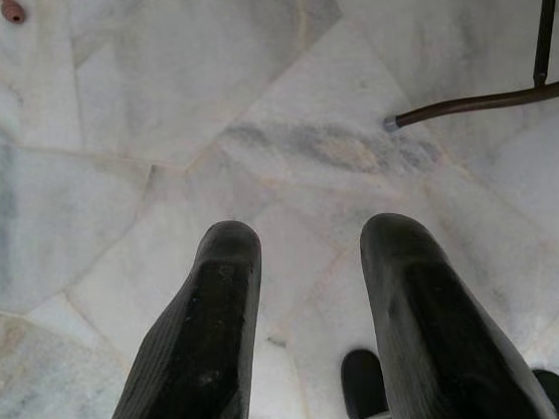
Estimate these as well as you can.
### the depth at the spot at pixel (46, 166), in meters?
0.805 meters

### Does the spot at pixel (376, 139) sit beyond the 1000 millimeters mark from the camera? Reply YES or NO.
NO

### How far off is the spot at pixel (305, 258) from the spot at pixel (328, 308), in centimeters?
9.3 centimeters

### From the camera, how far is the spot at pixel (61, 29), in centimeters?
88.4 centimeters

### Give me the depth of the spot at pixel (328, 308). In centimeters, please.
67.4 centimeters

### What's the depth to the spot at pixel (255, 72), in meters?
0.808 meters

